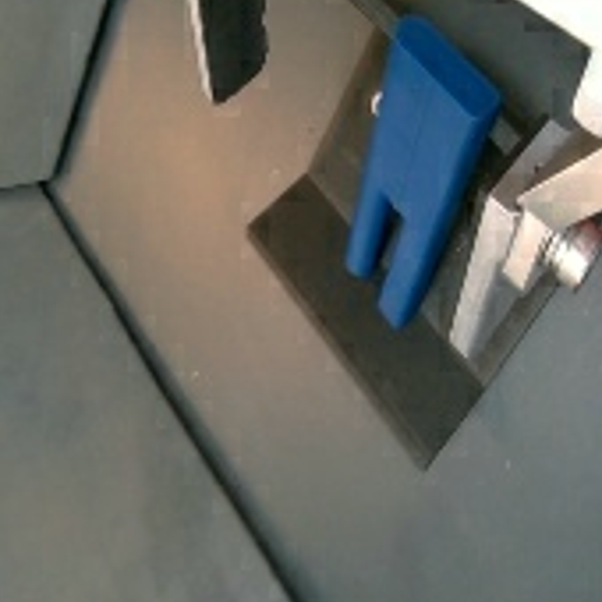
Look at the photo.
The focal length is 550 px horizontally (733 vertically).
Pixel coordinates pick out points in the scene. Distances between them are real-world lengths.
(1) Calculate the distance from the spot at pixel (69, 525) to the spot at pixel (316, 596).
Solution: It comes to 15.0 centimetres.
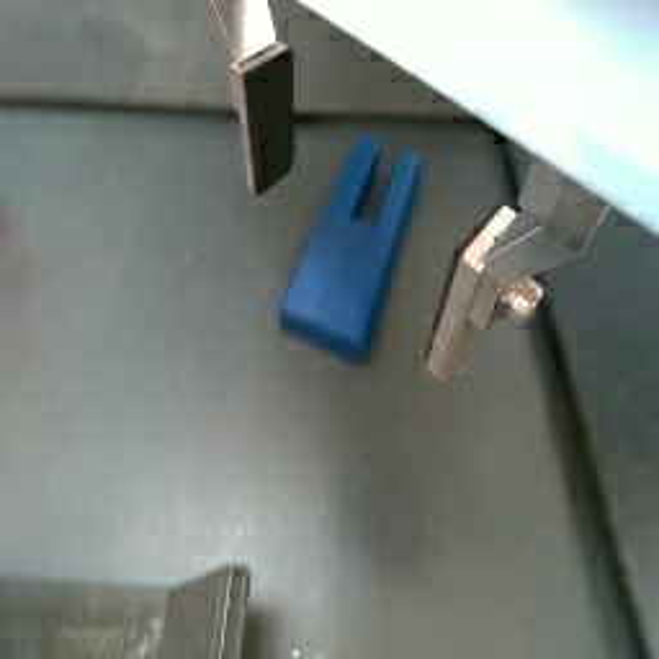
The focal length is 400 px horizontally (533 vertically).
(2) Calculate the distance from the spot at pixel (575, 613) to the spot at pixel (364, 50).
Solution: It comes to 23.1 centimetres.
